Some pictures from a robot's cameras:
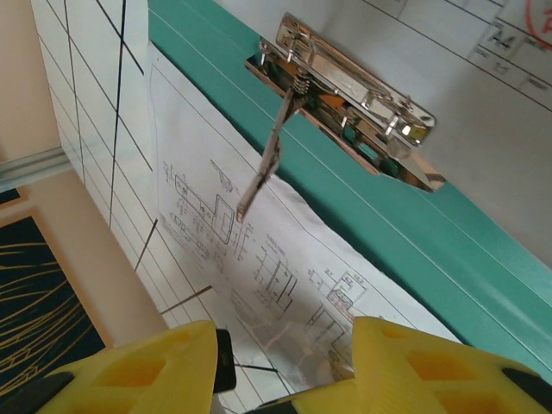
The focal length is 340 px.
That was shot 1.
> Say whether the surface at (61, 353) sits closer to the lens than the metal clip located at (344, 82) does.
no
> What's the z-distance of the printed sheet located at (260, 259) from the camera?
0.243 metres
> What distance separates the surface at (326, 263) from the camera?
0.181 metres
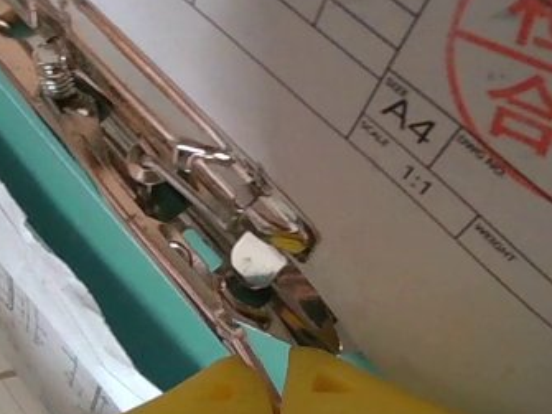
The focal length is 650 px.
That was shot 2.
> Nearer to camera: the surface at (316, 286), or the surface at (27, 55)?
the surface at (316, 286)
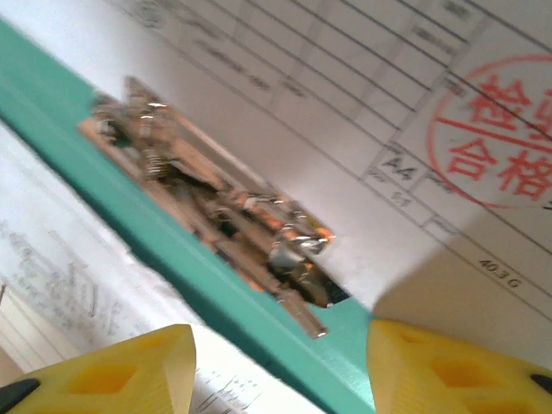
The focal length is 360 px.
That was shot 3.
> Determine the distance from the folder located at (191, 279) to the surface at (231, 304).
0.020 metres
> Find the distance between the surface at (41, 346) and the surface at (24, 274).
0.163 metres
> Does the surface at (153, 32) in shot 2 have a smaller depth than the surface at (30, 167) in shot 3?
yes
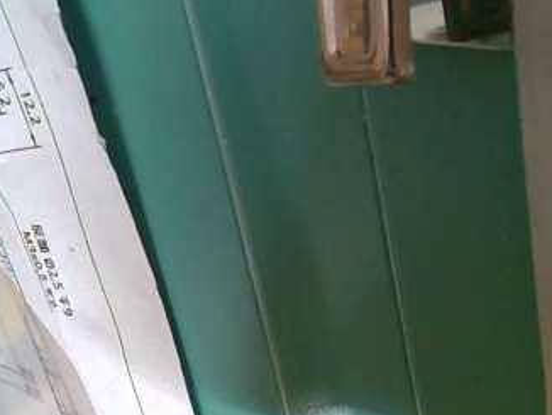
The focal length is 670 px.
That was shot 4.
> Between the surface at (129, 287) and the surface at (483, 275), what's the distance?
0.064 metres
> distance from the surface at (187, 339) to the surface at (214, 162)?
0.034 metres
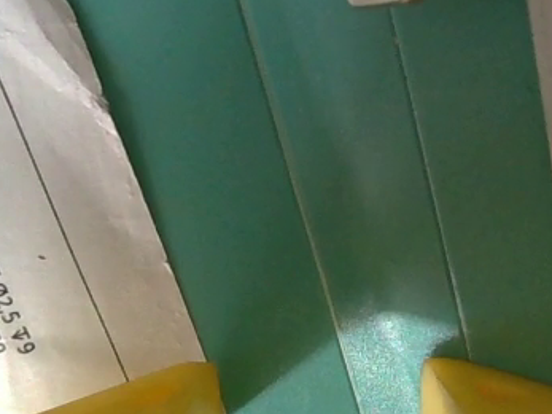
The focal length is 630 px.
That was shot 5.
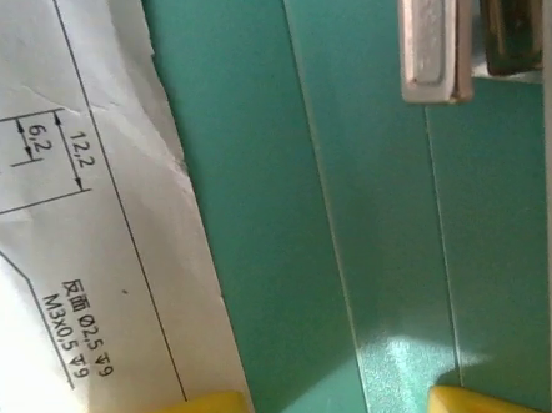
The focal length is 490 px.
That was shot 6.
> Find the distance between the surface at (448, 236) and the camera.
0.068 metres
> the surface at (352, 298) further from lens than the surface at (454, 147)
yes
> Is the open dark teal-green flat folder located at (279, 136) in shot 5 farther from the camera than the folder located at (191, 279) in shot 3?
no
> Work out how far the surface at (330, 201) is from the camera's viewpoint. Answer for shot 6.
0.078 metres
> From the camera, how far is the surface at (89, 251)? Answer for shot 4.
0.117 metres
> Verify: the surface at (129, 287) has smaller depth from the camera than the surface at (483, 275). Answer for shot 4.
no
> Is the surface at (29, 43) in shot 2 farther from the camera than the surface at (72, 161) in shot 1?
no
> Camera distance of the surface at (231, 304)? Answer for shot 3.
0.131 metres
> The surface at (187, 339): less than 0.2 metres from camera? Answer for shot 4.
yes
